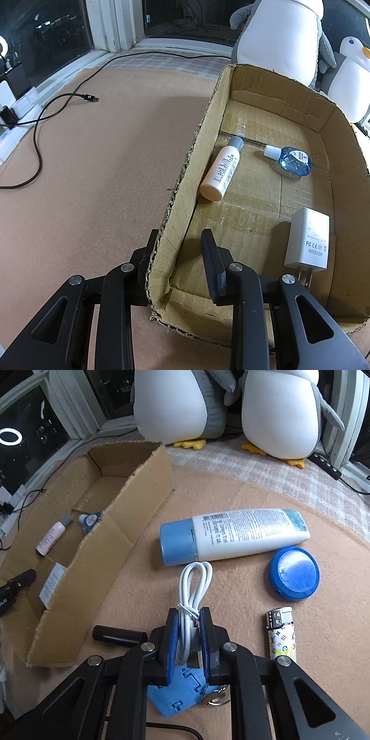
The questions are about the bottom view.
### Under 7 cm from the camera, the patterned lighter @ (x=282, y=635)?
No

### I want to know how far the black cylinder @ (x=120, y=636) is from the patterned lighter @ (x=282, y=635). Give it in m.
0.133

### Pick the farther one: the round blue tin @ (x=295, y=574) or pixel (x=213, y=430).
pixel (x=213, y=430)

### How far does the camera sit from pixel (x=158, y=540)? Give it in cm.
18.4

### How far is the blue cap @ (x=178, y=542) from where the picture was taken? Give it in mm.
144

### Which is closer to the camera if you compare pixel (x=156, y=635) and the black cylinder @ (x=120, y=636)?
pixel (x=156, y=635)

